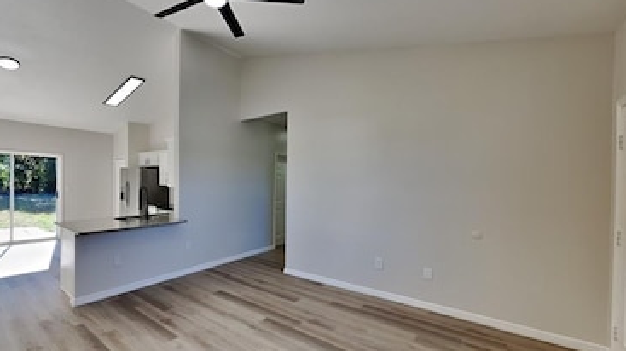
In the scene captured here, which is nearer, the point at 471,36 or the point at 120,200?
the point at 471,36

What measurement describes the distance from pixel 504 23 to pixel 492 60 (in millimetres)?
428

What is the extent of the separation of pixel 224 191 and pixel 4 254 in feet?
13.3

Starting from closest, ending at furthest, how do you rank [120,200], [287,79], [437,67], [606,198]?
[606,198], [437,67], [287,79], [120,200]

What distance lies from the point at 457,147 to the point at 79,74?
486cm

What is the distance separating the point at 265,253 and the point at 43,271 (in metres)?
3.48

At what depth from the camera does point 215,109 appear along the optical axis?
14.8 feet

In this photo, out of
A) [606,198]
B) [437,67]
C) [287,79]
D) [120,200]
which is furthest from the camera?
[120,200]

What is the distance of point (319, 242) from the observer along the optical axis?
439cm

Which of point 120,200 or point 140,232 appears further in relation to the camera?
point 120,200

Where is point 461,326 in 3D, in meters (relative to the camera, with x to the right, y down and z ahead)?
(1.28, 1.47, 3.47)

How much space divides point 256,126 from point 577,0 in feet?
12.2

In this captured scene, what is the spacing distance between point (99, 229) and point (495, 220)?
157 inches

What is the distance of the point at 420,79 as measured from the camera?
3979 millimetres

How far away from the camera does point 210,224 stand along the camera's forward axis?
4485 millimetres

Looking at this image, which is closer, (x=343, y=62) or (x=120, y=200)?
(x=343, y=62)

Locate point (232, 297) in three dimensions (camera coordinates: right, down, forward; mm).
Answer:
(-977, 1413, 3473)

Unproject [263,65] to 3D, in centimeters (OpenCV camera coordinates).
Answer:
(-85, -159, 483)

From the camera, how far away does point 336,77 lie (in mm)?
4370

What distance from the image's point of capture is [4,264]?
3.67 meters

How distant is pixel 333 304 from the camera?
3.63 metres

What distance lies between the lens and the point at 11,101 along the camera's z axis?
4.21 m

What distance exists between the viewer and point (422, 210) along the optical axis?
12.8 ft
